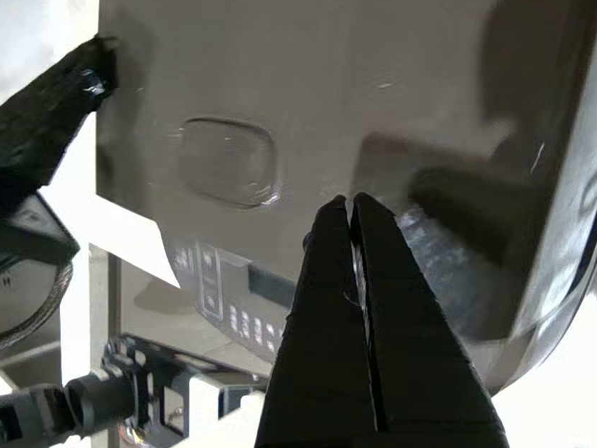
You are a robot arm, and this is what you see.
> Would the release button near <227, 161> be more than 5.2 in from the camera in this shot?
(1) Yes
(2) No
(1)
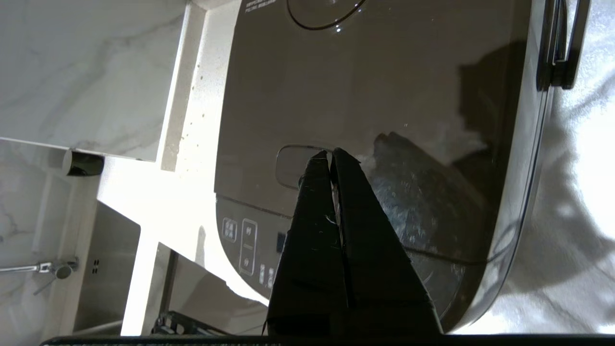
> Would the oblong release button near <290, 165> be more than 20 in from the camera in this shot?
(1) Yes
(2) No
(2)
